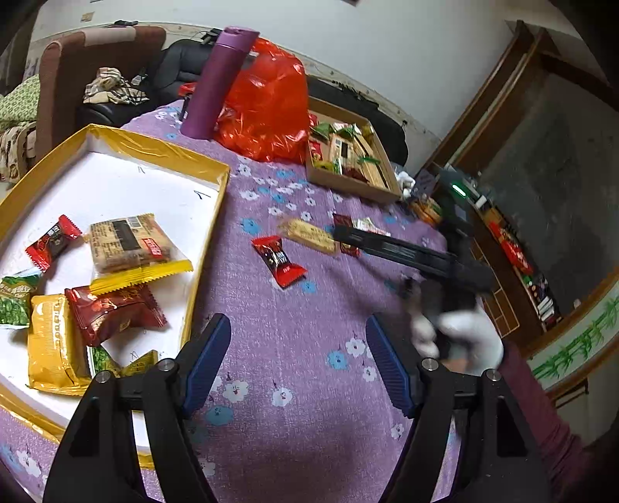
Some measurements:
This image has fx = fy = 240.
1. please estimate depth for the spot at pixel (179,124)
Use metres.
0.370
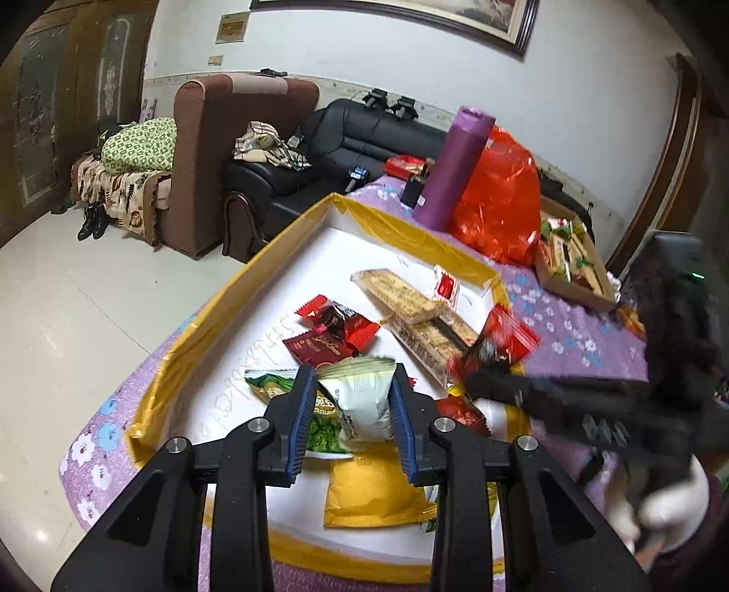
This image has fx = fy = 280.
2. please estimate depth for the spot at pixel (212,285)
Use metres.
1.252
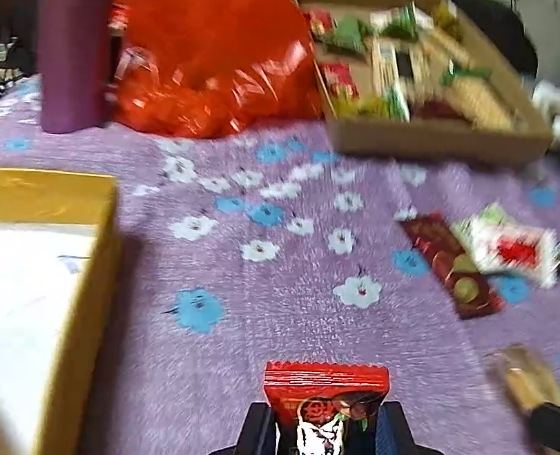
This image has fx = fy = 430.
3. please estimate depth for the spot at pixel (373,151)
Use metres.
0.326
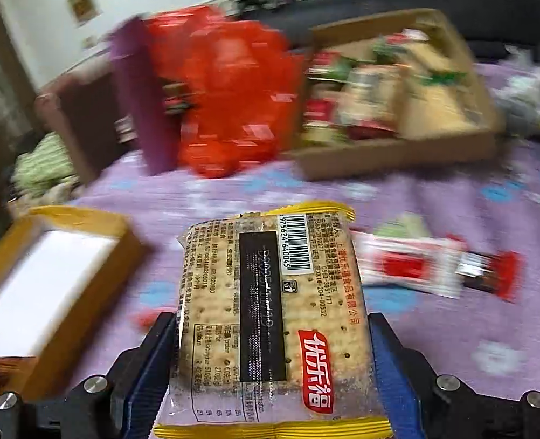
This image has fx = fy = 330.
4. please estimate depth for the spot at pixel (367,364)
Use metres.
0.098
